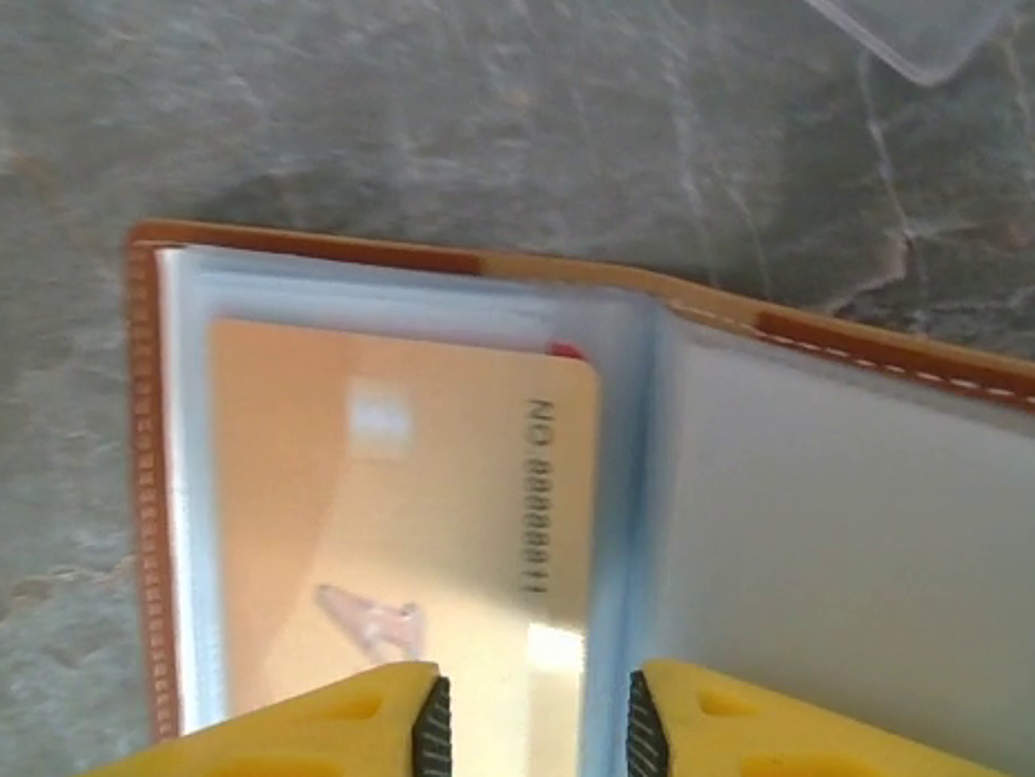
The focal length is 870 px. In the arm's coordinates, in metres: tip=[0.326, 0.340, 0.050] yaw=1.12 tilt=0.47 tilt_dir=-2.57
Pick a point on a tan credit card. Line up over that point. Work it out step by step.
Tan credit card: pixel (406, 484)
Going straight down, the gripper lands at: (580, 644)
Gap right in the picture ≈ -0.022 m
Gap up in the picture ≈ 0.018 m
Picture right, in the arm's axes = (cos(yaw), sin(yaw)) = (cos(1.12), sin(1.12)) = (0.436, 0.900)
Picture up, in the arm's axes = (-sin(yaw), cos(yaw)) = (-0.900, 0.436)
Move = gap right * picture right + gap up * picture up = -0.022 * (0.436, 0.900) + 0.018 * (-0.900, 0.436) = (-0.026, -0.012) m
Goal = tip + move = (0.326, 0.340) + (-0.026, -0.012) = (0.300, 0.328) m
Distance to move = sqrt((-0.026)^2 + (-0.012)^2) = 0.029 m
Already lined up (within 0.02 m)? 0.029 >= 0.02, so no
